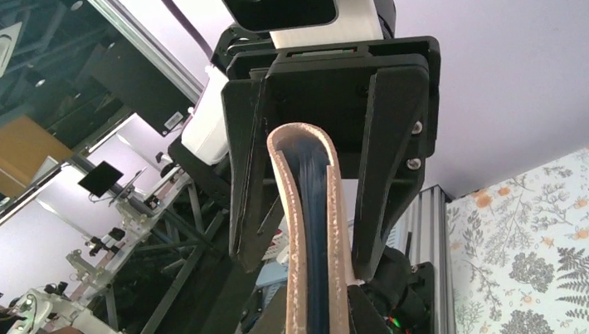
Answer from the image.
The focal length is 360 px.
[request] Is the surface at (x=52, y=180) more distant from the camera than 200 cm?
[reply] yes
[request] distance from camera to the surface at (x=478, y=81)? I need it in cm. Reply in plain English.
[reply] The surface at (x=478, y=81) is at a depth of 61.2 cm.
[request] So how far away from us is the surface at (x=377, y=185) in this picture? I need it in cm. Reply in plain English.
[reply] From the viewpoint of this photo, the surface at (x=377, y=185) is 12.3 cm away.
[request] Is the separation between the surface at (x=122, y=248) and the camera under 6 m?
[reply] yes
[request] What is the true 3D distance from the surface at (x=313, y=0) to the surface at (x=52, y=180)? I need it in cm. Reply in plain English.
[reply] The estimated distance from the surface at (x=52, y=180) to the surface at (x=313, y=0) is 401.7 cm.
